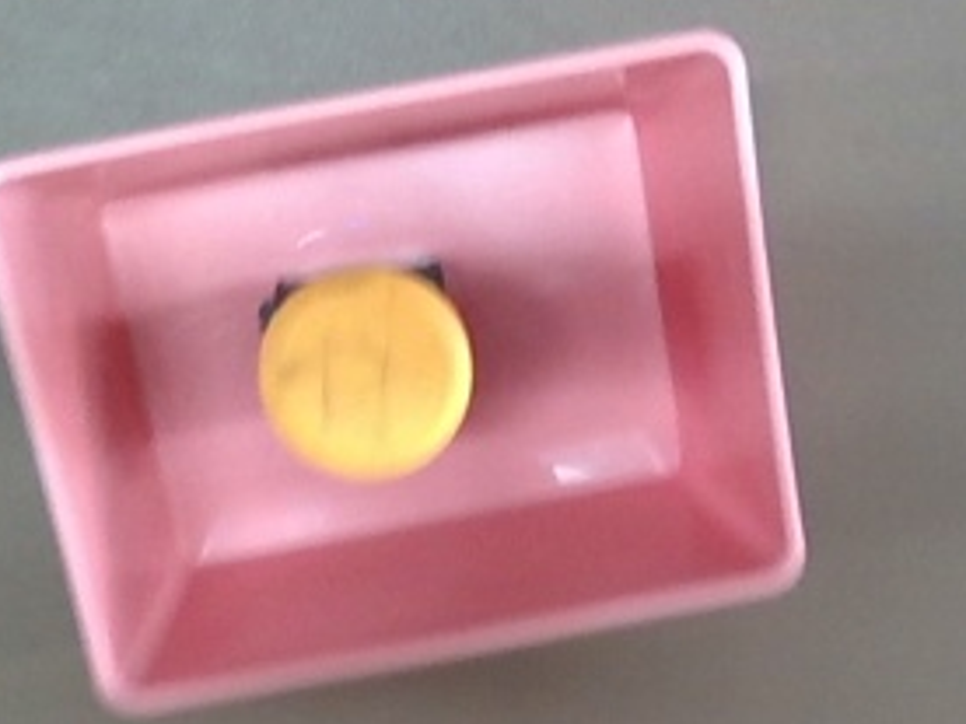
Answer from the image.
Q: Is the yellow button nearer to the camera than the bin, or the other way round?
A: yellow button
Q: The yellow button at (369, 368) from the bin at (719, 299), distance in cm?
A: 8.4
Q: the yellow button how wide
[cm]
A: 3.9
